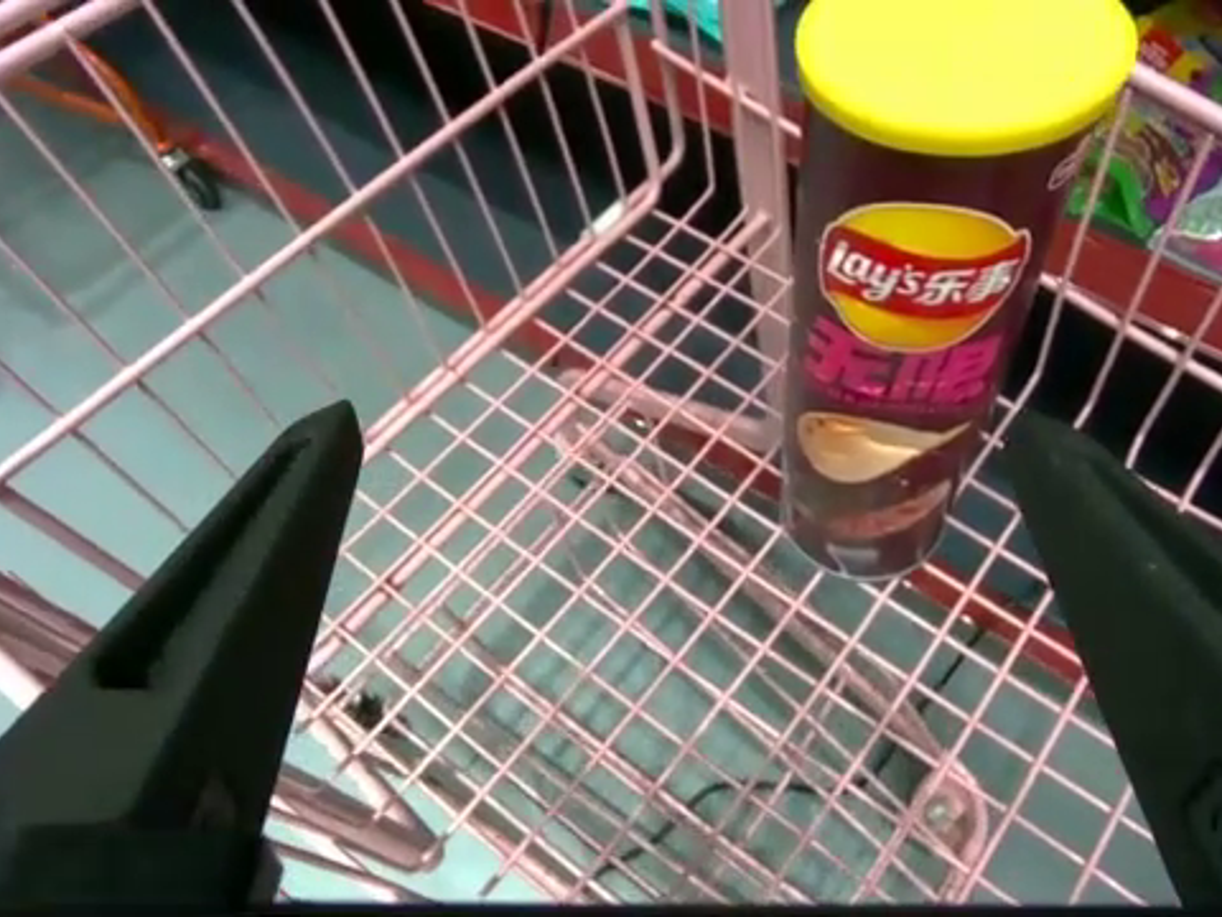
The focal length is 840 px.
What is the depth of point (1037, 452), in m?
0.115
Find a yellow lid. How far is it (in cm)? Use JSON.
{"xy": [950, 77], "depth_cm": 17.4}
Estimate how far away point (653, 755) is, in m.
0.884
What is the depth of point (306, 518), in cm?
11.0
